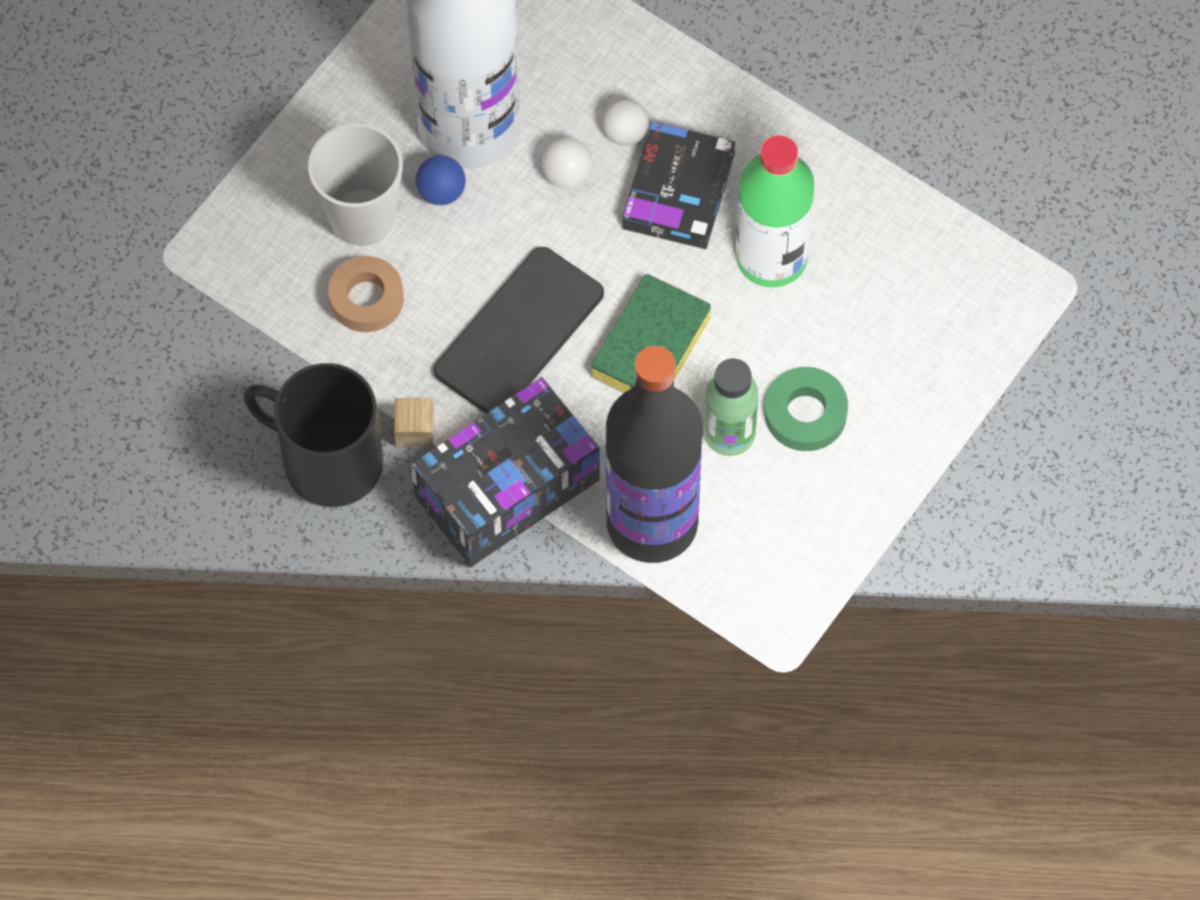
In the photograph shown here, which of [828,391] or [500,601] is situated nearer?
[828,391]

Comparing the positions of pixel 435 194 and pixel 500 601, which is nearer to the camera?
pixel 435 194

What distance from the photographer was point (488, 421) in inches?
130.81

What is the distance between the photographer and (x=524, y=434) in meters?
3.318

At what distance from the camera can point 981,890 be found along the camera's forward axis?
3.924 metres

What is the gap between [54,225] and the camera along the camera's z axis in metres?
3.473

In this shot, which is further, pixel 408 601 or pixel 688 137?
pixel 408 601

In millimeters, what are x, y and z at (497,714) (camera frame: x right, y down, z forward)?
(-100, 258, 4000)

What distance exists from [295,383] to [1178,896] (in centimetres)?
111.5

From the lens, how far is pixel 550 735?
13.093 feet

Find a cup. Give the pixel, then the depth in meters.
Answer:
(357,181), 3.470 meters

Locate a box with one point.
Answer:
(678, 185)

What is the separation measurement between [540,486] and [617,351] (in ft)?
0.519

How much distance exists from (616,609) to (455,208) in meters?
0.687

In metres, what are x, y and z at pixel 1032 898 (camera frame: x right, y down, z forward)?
(0.414, 0.429, 3.921)

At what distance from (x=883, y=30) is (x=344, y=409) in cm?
58.8

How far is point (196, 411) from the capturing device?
3.402 meters

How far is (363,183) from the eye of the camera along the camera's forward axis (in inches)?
136.73

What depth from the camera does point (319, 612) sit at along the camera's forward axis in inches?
159.23
